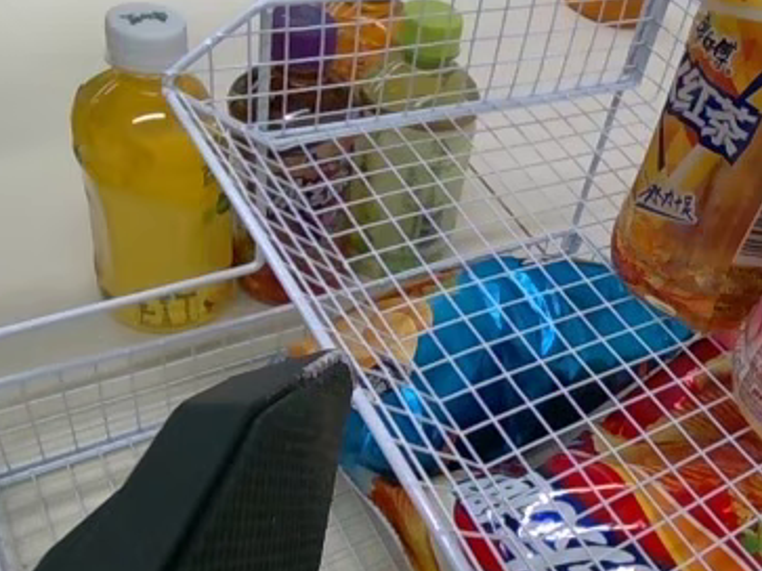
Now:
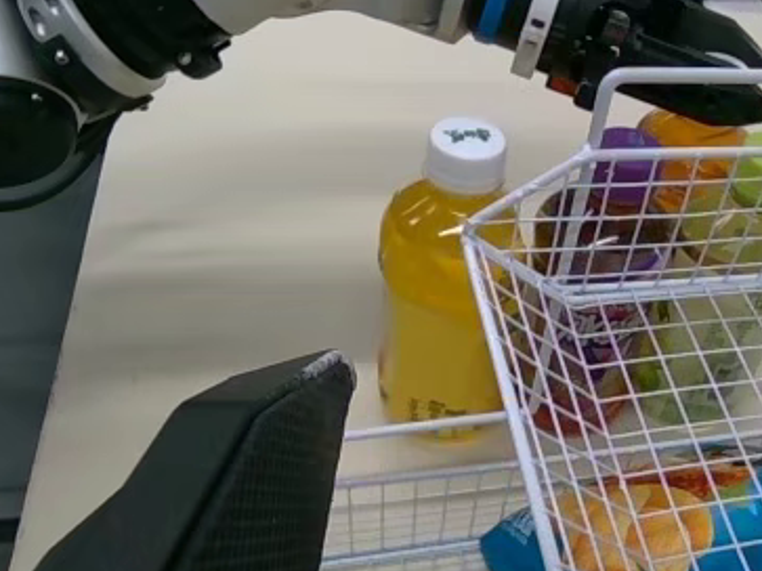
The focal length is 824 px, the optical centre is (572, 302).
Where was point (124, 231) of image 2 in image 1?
out of view
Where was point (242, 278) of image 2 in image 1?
out of view
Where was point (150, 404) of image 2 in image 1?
out of view
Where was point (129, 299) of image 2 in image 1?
out of view
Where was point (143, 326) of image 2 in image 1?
out of view
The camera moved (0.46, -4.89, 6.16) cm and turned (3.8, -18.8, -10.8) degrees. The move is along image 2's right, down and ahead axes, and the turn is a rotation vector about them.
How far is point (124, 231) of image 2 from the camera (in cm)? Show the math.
Match in image 1: out of view, so can't triangulate
Depth by eye ≈ 46.3 cm
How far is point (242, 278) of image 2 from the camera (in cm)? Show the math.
Match in image 1: out of view, so can't triangulate
Depth by eye ≈ 45.4 cm
